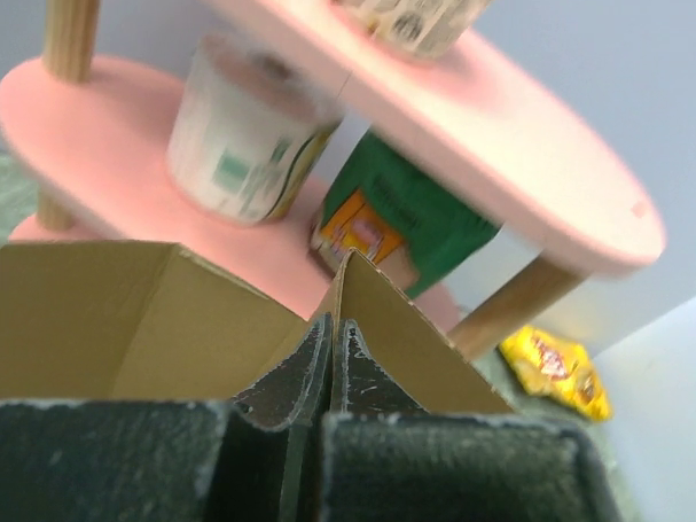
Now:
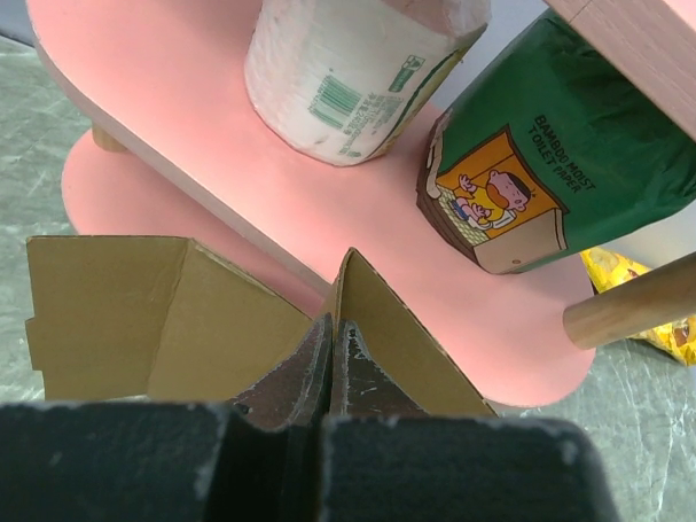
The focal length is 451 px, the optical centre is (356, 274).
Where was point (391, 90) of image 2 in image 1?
[271, 163]
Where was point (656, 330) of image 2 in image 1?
[559, 389]
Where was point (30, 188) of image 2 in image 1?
out of view
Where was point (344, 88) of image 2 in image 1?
[236, 162]
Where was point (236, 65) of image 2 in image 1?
[159, 153]
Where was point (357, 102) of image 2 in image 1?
[247, 172]
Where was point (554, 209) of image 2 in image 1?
[401, 244]
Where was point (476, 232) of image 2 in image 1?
hidden
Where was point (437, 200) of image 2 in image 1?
[320, 249]
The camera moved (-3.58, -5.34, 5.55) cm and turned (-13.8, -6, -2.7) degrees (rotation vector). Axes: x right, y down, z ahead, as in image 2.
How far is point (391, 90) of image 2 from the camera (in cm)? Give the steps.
Match in image 1: (271, 163)
Lens distortion: small
With the camera's turn undone = (271, 163) rotated by (13.8, 6, 2.7) degrees = (322, 37)
Disparity in x = 322 − 391 = -69 px
Pixels from centre = 322 − 356 = -34 px
Depth = (focal length × move right − pixels from centre × move ahead) / disparity = (451 × (-3.58) − (-34) × 5.55) / (-69) = (-1614.58 − (-188.7)) / (-69) = -1425.88 / (-69) = 20.7 cm
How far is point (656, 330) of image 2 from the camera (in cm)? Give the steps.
Match in image 1: (559, 389)
Lens distortion: small
With the camera's turn undone = (559, 389) rotated by (13.8, 6, 2.7) degrees = (607, 292)
Disparity in x = 607 − 656 = -49 px
Pixels from centre = 607 − 356 = 251 px
Depth = (focal length × move right − pixels from centre × move ahead) / disparity = (451 × (-3.58) − 251 × 5.55) / (-49) = (-1614.58 − 1393.05) / (-49) = -3007.63 / (-49) = 61.4 cm
